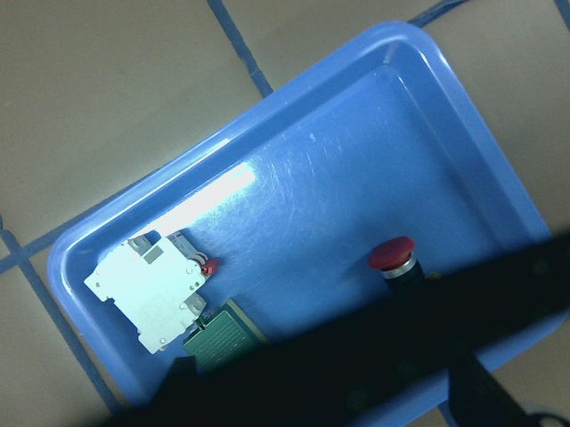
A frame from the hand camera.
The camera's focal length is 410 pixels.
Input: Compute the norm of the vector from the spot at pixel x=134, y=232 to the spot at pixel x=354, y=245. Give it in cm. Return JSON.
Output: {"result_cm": 17.5}
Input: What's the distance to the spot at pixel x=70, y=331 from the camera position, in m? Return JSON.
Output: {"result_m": 0.337}
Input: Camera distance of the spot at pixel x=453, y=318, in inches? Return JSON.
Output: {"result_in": 13.4}
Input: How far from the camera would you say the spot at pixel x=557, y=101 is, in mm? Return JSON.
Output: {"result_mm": 331}
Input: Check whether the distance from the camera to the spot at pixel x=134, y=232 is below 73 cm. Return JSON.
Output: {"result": true}
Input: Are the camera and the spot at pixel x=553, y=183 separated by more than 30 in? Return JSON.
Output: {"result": false}
